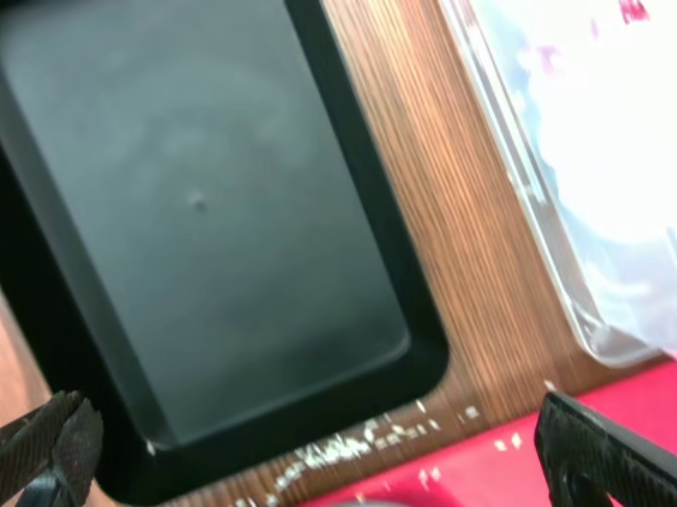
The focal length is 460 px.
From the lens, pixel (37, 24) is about 9.0 inches away.
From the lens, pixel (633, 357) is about 10.8 inches away.
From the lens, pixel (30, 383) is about 9.8 inches away.
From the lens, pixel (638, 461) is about 2.7 inches away.
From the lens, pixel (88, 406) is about 3.6 inches away.
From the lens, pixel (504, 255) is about 10.8 inches away.
